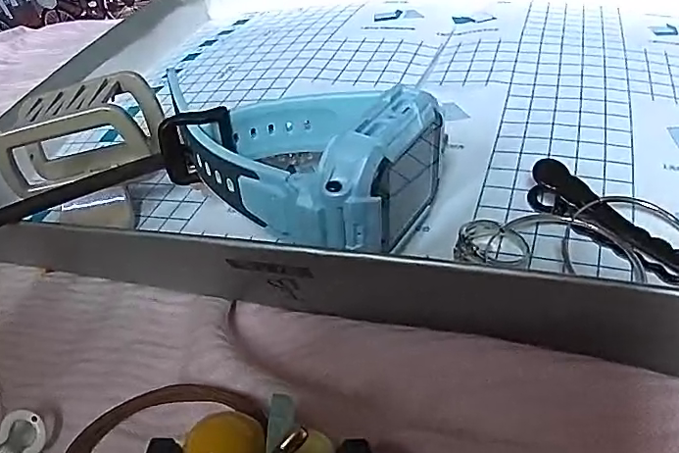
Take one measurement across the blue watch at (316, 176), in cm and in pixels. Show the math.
Real span ~ 6.6 cm
Opposite edges: (210, 189), (440, 163)
Span in pixels = sqrt((440 - 210)**2 + (189 - 163)**2) = 231 px
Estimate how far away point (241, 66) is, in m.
0.292
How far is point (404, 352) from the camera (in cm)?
13.8
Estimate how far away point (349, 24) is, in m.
0.297
